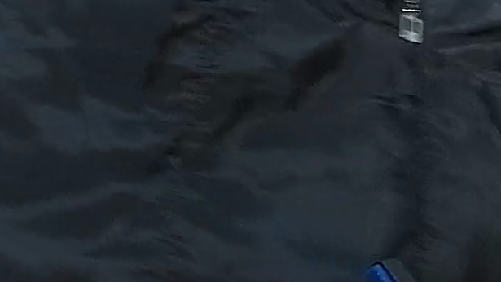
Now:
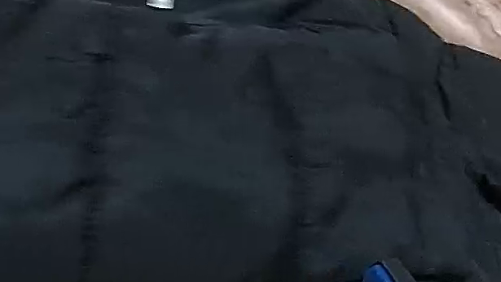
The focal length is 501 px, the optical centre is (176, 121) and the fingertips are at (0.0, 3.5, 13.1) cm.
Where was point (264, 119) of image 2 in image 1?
out of view
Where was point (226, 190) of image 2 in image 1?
out of view
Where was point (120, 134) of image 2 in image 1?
[438, 183]
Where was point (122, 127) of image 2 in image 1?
[439, 175]
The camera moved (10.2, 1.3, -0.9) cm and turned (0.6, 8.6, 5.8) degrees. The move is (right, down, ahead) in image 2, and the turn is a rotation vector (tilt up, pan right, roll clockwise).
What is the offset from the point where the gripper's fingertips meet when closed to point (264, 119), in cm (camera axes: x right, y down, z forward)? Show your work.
Same point in image 1: out of view, so can't triangulate
Depth by eye ≈ 23.6 cm
Right of the camera = (x - centre x) · depth / focal length = (264 - 176) · 23.6 / 501 = 4.1 cm
Down from the camera = (y - centre y) · depth / focal length = (119 - 121) · 23.6 / 501 = -0.1 cm
From the fingertips = (right, down, depth) - fingertips = (4.1, -0.1, 23.6) - (0.0, 3.5, 13.1) = (4.1, -3.6, 10.5) cm
If I closed now, would that point be between the fingertips? no
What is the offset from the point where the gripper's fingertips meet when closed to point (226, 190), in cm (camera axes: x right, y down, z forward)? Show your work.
Same point in image 1: out of view, so can't triangulate
Depth by eye ≈ 20.9 cm
Right of the camera = (x - centre x) · depth / focal length = (226 - 176) · 20.9 / 501 = 2.1 cm
Down from the camera = (y - centre y) · depth / focal length = (190 - 121) · 20.9 / 501 = 2.9 cm
From the fingertips = (right, down, depth) - fingertips = (2.1, 2.9, 20.9) - (0.0, 3.5, 13.1) = (2.1, -0.6, 7.8) cm
If I closed now, would that point be between the fingertips? no
